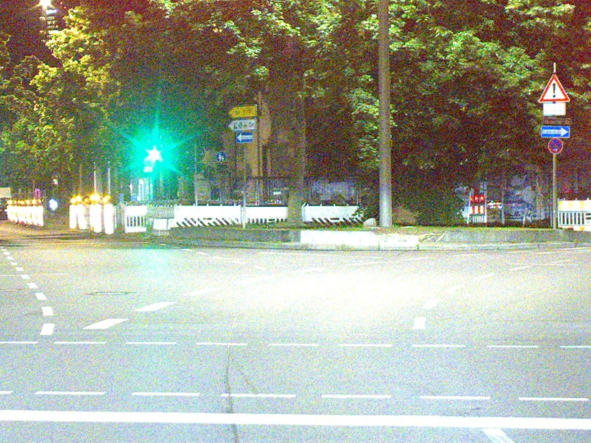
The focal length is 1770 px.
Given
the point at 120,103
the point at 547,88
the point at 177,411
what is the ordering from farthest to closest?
the point at 120,103 > the point at 547,88 > the point at 177,411

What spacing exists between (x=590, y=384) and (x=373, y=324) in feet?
19.0

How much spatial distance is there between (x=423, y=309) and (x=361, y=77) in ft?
81.6

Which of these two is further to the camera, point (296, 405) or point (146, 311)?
point (146, 311)

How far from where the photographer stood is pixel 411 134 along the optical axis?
50284 millimetres

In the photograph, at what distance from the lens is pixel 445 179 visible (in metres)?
51.4

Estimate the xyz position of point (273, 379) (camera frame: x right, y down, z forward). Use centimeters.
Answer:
(-18, 128, 1430)

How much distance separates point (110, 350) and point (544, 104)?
1384 inches

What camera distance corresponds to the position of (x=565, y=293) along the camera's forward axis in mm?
24362

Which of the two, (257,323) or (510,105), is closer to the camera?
(257,323)

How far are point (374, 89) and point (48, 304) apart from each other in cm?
2734

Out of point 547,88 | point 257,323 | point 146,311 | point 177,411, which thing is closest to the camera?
point 177,411

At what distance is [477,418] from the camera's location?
11.9 meters

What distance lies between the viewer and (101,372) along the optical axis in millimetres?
14713

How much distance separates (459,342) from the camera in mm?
17640

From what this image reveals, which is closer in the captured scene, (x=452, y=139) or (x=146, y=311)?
(x=146, y=311)

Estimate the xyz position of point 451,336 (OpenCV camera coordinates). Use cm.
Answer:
(161, 119, 1840)

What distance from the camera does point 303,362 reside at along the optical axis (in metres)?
15.6

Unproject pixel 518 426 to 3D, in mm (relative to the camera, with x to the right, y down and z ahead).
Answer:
(1446, 1318, 11510)

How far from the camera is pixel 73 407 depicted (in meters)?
12.3

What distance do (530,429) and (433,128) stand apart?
39373 millimetres

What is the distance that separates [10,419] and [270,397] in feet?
7.19

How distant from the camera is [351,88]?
46099 mm
